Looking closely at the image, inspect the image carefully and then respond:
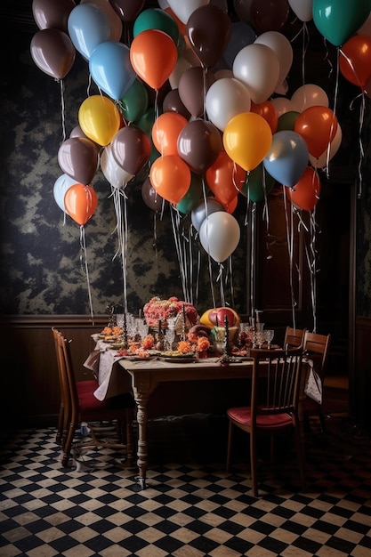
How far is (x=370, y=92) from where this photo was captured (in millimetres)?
3094

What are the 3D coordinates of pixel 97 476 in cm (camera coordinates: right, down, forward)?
(-56, 126, 327)

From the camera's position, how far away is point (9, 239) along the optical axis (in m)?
4.49

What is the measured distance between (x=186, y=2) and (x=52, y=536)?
10.1 ft

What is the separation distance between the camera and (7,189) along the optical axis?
14.7 feet

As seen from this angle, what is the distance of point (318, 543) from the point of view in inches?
96.3

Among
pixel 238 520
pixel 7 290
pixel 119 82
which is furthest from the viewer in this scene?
pixel 7 290

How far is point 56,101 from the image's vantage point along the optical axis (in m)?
4.57

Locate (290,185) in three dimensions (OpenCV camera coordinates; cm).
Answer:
(65, -57, 317)

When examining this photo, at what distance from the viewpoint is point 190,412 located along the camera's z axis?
3.98m

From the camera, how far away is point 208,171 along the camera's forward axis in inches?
138

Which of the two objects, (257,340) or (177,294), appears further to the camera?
(177,294)

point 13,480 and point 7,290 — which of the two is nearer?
point 13,480

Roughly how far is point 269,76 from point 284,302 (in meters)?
3.40

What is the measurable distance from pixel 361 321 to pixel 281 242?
161cm

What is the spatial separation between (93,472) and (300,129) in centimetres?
257

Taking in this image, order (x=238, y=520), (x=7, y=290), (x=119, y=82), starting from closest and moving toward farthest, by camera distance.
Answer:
(x=238, y=520) → (x=119, y=82) → (x=7, y=290)

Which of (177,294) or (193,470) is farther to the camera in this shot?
(177,294)

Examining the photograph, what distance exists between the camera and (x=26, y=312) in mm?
4531

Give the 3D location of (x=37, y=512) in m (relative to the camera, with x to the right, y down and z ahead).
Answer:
(-0.79, 1.25, 2.75)

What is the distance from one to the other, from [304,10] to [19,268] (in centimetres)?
302

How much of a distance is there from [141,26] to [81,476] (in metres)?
2.89

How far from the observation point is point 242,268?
512 cm
